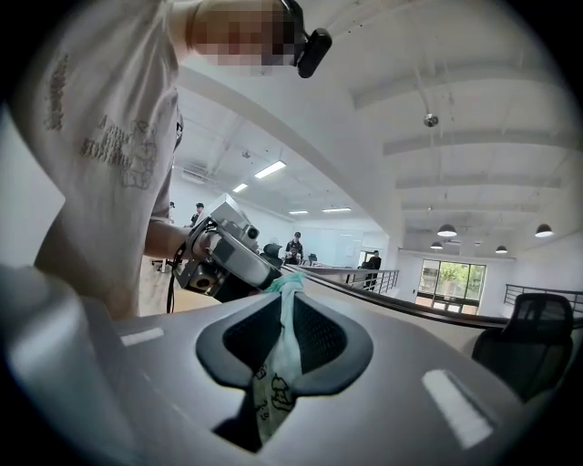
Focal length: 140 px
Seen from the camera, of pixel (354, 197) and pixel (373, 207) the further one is pixel (373, 207).
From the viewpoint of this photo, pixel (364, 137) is 2.18 meters away.
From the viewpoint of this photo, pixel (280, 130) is 1.09 meters away.
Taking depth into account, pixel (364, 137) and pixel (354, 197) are 1.28 meters apart.
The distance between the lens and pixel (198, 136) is 2.97 meters.
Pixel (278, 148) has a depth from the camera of 3.33 meters.
